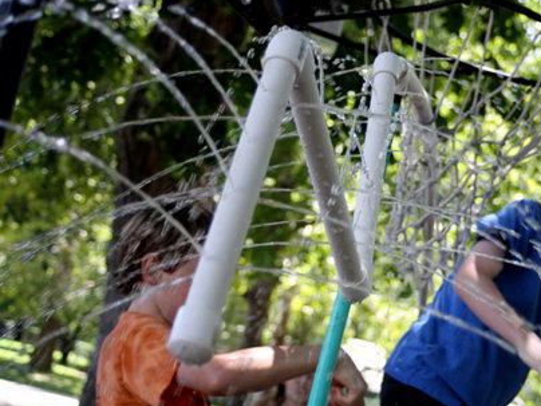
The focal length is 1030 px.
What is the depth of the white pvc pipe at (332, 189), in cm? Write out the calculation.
Edge pixels: (300, 57), (359, 300)
Real span ≈ 36.7 cm
Span in pixels = √((359 − 300)² + (300 − 57)²) = 250 px
Depth = focal length × real span / span in pixels = 1030 × 36.7 / 250 = 151.2 cm
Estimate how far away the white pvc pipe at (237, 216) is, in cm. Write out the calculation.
Edge pixels: (289, 29), (186, 361)
Real span ≈ 39.6 cm
Span in pixels = √((289 − 186)² + (361 − 29)²) = 348 px
Depth = focal length × real span / span in pixels = 1030 × 39.6 / 348 = 117.2 cm
